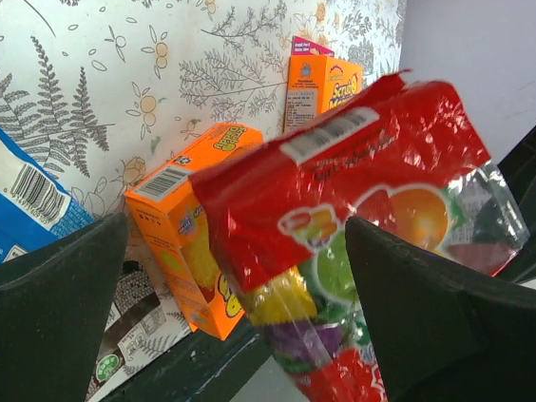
Question: how much distance between gripper fingers and the blue pack
Answer in inches. Leave out the unit.
Answer: 4.0

Question: how much do we shift the wrist sideways to center the fingers on the fruit-print red bag at x=396, y=159
Answer in inches. Leave out the unit. Positive means left.
Answer: -3.0

Question: What is the projected distance from the fingertips to the fruit-print red bag at x=396, y=159 along the approach direction? Answer in inches. Leave out the unit.
Answer: 1.5

